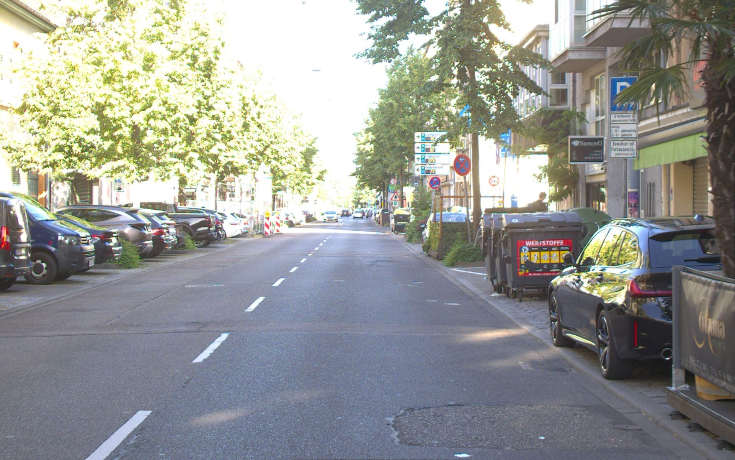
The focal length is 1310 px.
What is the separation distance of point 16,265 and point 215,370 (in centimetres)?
1245

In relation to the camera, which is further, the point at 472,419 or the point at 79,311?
the point at 79,311

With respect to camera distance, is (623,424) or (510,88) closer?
(623,424)

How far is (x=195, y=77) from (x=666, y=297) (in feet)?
121

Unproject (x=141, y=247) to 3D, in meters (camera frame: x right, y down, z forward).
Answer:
(-5.91, 0.58, 34.67)

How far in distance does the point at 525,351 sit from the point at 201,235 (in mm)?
33361

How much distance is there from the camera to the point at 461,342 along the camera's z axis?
1559 cm

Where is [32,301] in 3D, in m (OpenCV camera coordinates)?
(-5.66, 1.29, 22.35)

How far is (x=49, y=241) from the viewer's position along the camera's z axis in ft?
88.3

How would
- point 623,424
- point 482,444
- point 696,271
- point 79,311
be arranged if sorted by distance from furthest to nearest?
point 79,311
point 696,271
point 623,424
point 482,444

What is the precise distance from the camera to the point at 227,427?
9.32 metres

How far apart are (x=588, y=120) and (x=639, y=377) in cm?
3135

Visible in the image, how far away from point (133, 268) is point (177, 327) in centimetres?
1618

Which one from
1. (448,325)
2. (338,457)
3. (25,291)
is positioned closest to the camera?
(338,457)

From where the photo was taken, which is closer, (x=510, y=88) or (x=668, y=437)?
(x=668, y=437)

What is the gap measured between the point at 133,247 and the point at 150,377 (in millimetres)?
19426

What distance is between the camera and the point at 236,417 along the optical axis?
9751 mm

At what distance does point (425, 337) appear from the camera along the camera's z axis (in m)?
16.0

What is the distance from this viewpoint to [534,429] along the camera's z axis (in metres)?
9.40

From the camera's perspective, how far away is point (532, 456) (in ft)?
27.6

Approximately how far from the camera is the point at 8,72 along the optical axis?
4328cm

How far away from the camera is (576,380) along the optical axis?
1242 centimetres

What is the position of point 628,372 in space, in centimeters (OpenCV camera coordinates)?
(233, 128, 1157)
